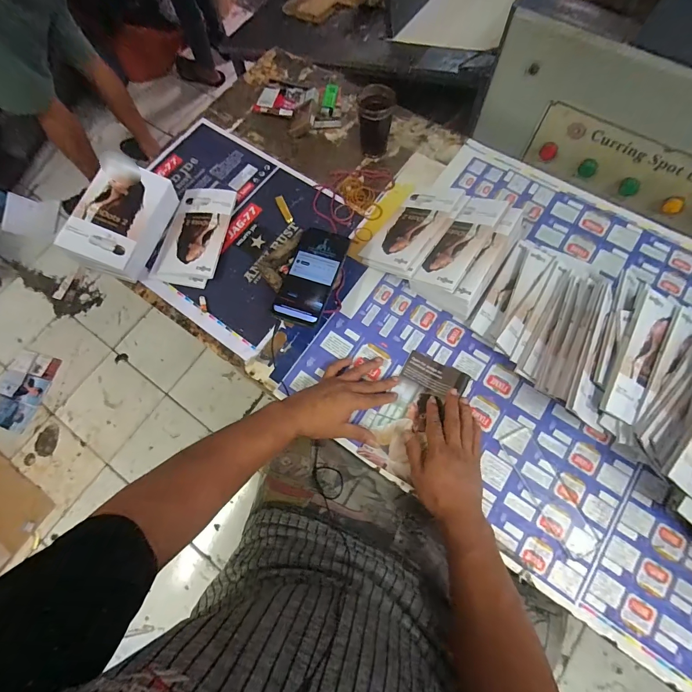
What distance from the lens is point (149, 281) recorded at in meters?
0.59

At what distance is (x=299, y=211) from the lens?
0.63 metres

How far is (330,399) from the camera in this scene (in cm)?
46.6

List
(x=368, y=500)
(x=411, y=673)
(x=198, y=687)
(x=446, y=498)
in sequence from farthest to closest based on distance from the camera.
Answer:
(x=368, y=500)
(x=446, y=498)
(x=411, y=673)
(x=198, y=687)

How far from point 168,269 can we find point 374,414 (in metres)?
0.42

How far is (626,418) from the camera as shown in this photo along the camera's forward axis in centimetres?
45.0

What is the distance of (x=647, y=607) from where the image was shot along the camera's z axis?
1.409 ft

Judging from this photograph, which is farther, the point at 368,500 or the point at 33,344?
the point at 33,344

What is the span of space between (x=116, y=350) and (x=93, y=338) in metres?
0.11

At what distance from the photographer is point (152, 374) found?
4.258ft

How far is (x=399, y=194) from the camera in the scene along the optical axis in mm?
630

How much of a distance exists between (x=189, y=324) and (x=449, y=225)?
1.477 feet

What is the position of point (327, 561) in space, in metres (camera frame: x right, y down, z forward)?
(-0.022, 0.255, 0.413)

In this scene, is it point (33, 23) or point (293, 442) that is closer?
point (293, 442)

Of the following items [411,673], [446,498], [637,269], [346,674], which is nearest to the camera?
[346,674]

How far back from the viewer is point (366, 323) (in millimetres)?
561

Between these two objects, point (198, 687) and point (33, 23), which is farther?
point (33, 23)

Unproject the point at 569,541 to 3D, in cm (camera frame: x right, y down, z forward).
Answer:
(28.8, 25.3, 45.0)

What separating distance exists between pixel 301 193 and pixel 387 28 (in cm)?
60.1

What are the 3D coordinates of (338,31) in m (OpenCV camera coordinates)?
(-0.022, -0.878, 0.974)

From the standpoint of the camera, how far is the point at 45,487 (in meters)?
1.24

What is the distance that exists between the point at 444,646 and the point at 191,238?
66.6 cm

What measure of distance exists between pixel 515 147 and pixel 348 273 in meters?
0.42
